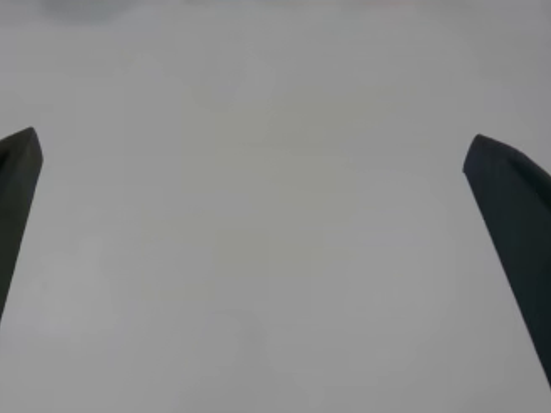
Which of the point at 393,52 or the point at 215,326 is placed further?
the point at 393,52

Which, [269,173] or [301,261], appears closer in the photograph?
[301,261]

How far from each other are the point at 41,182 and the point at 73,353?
113 millimetres

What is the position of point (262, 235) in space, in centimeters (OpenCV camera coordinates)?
(-0.7, 1.5, 28.7)

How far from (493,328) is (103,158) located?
22.4cm

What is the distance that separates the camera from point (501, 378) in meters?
0.245

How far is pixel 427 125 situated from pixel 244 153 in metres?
0.123

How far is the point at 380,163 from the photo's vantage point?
333mm

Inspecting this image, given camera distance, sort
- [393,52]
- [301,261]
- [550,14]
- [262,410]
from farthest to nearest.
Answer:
[550,14]
[393,52]
[301,261]
[262,410]

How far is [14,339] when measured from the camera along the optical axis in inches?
9.11

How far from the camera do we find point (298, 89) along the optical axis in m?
0.381

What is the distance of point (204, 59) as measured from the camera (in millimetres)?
399

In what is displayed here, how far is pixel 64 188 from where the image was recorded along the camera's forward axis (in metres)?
0.296

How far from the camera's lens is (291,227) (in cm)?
29.2

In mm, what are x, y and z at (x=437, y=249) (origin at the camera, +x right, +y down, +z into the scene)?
(81, 21, 291)

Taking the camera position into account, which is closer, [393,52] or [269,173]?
[269,173]

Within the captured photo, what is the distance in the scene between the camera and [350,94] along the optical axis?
0.380 m

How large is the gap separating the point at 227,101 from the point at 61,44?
15.0 cm

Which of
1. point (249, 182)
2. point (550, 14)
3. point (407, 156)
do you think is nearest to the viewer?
point (249, 182)

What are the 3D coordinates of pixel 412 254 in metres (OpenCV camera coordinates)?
(0.068, 0.024, 0.287)

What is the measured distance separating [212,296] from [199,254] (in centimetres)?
2.6

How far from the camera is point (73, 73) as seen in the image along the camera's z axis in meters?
0.374

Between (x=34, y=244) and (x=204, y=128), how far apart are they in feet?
0.423
